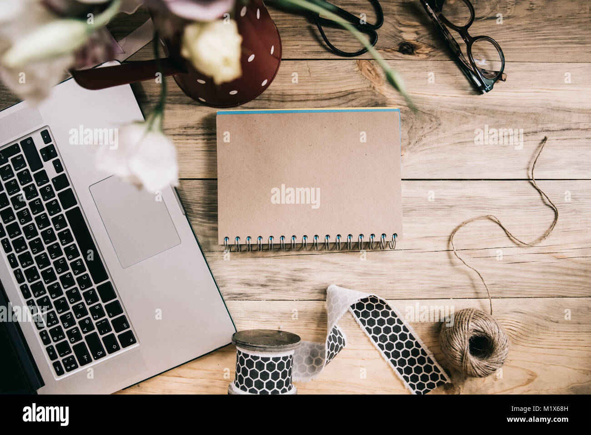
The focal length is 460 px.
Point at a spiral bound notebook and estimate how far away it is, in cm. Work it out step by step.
Location: (309, 178)
Edges: (218, 180), (399, 177)
Span in pixels = √((399 − 218)² + (180 − 177)²) = 181 px
True span ≈ 21.5 cm
Distance = focal length × true span ÷ span in pixels = 460 × 21.5 ÷ 181 = 54.6 cm
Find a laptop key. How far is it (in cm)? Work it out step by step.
Location: (86, 245)
Edges: (71, 208), (102, 282)
Span in pixels = √((102 − 71)² + (282 − 208)²) = 80 px
True span ≈ 8.9 cm
Distance = focal length × true span ÷ span in pixels = 460 × 8.9 ÷ 80 = 51.2 cm
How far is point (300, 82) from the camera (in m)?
0.558
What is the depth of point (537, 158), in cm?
56.4
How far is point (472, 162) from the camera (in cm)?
56.2
